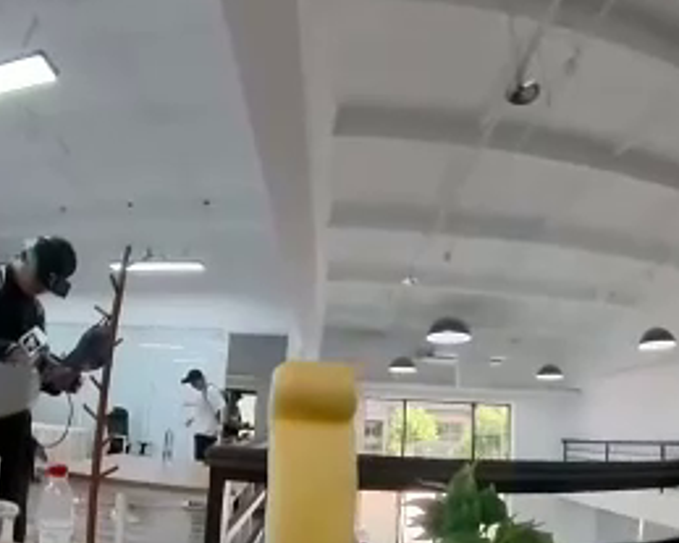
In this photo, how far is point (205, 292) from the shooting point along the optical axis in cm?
573.2

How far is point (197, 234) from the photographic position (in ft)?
18.095

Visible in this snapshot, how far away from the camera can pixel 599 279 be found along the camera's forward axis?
5.779 meters

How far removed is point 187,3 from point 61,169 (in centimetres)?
270.2

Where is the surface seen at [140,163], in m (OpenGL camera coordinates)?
(-2.131, 1.247, -4.097)

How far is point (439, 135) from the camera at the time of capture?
3.684 metres

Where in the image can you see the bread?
(310,481)

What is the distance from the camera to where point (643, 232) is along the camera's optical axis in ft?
15.879

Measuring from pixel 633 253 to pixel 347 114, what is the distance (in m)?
4.313

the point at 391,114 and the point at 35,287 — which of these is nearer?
the point at 35,287

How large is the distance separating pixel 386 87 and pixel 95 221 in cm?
426.6

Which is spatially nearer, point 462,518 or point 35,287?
point 462,518

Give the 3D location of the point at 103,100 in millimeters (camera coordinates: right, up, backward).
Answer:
(-2053, 1623, -3226)

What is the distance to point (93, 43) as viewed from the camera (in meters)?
2.655

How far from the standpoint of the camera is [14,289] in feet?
4.184

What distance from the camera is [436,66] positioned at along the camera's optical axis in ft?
10.186

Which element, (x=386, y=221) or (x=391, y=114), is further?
(x=386, y=221)

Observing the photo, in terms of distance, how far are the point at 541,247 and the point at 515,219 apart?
0.573 metres
